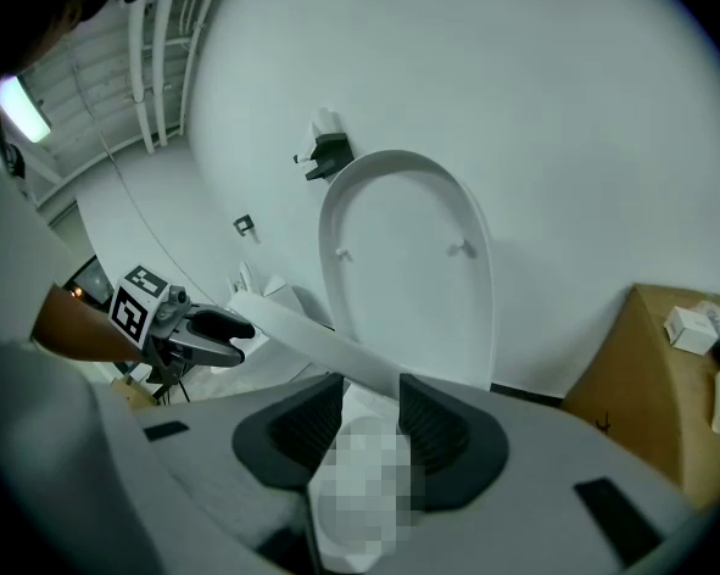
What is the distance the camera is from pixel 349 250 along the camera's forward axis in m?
0.425

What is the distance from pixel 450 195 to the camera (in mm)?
243

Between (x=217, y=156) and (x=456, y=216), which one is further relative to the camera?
(x=217, y=156)

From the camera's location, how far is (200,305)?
25.4 centimetres

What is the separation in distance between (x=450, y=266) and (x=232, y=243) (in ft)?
8.548

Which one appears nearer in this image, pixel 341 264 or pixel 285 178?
pixel 341 264

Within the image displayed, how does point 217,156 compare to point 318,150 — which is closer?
point 318,150

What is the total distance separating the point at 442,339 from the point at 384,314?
5.87 inches

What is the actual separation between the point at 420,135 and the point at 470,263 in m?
0.338

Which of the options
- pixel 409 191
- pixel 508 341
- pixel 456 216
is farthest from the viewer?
pixel 508 341

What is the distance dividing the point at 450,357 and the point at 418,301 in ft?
0.498

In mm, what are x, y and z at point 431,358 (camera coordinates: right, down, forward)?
(171, 173, 408)

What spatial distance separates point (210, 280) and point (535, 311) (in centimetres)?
292.8

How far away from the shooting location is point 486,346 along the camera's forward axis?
0.911 ft

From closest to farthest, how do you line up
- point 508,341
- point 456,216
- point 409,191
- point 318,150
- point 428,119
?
point 456,216 < point 409,191 < point 428,119 < point 318,150 < point 508,341

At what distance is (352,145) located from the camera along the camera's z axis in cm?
47.4

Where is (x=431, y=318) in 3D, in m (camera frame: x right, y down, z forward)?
(0.150, 0.066, 0.366)

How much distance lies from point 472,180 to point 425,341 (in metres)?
0.392

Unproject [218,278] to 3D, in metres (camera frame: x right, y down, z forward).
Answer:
(-1.848, -0.110, 2.082)

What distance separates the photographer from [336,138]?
444 mm

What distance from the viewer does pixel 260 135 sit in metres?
0.681

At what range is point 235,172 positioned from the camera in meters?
1.032

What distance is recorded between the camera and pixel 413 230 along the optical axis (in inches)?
12.35
